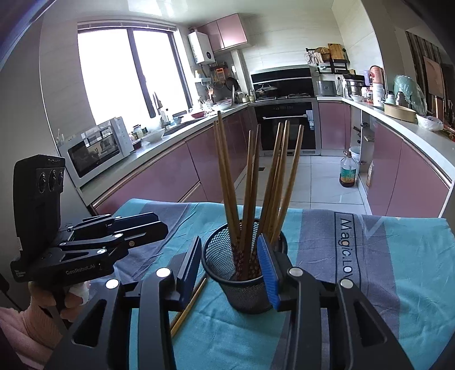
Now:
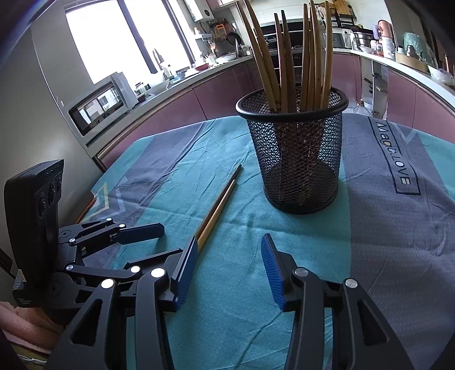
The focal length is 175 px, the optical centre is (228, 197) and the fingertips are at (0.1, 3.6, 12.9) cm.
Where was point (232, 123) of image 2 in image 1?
[212, 211]
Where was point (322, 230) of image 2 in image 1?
[261, 328]
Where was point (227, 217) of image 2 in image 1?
[197, 308]
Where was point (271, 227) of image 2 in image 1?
[226, 321]
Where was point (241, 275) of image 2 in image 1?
[204, 348]
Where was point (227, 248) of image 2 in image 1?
[196, 330]
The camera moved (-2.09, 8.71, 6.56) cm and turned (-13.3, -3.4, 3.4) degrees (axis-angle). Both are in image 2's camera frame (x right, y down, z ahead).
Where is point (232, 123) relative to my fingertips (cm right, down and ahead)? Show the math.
Match in image 1: (212, 211)
Lens distortion: too large to triangulate
Estimated depth ≈ 31.7 cm
Right of the camera ≈ 0.7 cm
Down from the camera ≈ -14.2 cm
Offset = (right, down, depth) − fingertips = (0.7, -14.2, 31.7) − (0.1, 3.6, 12.9) = (0.6, -17.8, 18.8) cm
Between the fingers? no
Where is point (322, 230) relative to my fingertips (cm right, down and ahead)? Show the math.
Match in image 1: (261, 328)
Lens distortion: noticeable, but triangulation still works here
Corrected for the turn = (261, 328) rotated by (13.3, 3.4, -3.4) degrees = (273, 272)
Parallax in x = 273 − 322 = -49 px
Pixels from centre = 273 − 228 = 45 px
Depth = (focal length × move right − pixels from centre × move ahead) ÷ parallax = (175 × (-2.09) − 45 × 6.56) ÷ (-49) = (-365.75 − 295.2) ÷ (-49) = -660.95 ÷ (-49) = 13.5 cm
Right of the camera ≈ 8.1 cm
Down from the camera ≈ 3.0 cm
Offset = (right, down, depth) − fingertips = (8.1, 3.0, 13.5) − (0.1, 3.6, 12.9) = (8.0, -0.6, 0.6) cm
Between the fingers? no
